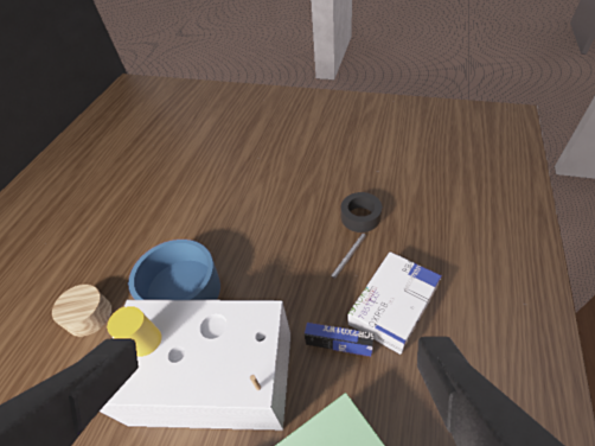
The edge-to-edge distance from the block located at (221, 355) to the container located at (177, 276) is 0.007m.
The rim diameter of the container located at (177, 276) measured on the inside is 0.075m.
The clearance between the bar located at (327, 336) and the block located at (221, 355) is 0.016m.
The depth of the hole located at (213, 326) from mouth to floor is 0.006m.
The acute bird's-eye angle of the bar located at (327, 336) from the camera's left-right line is 14 deg.
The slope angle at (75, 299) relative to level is 0 deg.
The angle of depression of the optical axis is 48 deg.
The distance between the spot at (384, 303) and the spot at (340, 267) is 0.072m.
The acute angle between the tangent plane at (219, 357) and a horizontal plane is 0 deg.
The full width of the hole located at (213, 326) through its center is 0.023m.
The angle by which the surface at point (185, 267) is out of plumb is 89 deg.
